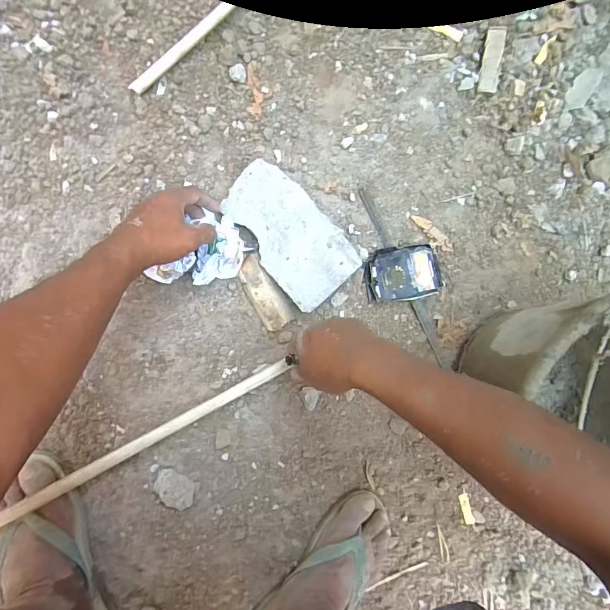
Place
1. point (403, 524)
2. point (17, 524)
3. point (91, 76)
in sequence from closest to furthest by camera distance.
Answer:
point (17, 524) < point (91, 76) < point (403, 524)

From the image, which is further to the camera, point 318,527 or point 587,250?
point 587,250

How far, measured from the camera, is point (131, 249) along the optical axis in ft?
1.285

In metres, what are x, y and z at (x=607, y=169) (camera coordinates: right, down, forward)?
(0.495, -0.222, 0.641)

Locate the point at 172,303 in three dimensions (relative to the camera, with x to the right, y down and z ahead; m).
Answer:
(-0.186, -0.003, 0.550)

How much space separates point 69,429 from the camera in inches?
20.55

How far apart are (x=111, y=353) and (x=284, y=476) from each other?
0.299 metres

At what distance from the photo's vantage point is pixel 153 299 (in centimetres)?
55.4

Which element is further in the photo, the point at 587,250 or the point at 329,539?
the point at 587,250

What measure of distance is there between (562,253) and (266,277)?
1.614 ft

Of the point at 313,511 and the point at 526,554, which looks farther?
the point at 526,554

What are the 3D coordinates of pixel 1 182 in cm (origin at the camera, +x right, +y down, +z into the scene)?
(-39.9, -16.1, 51.6)

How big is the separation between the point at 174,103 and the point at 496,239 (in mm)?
533

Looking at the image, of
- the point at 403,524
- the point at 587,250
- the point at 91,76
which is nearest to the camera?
the point at 91,76

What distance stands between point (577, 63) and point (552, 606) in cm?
89.0

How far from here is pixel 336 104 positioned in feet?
1.946

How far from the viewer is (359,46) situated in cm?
60.3

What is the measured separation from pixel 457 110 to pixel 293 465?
2.018 ft

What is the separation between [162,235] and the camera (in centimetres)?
42.3

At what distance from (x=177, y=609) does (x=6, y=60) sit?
0.780 m

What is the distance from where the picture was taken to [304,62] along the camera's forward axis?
595 millimetres

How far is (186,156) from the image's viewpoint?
560mm

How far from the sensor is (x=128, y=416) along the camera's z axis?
533mm
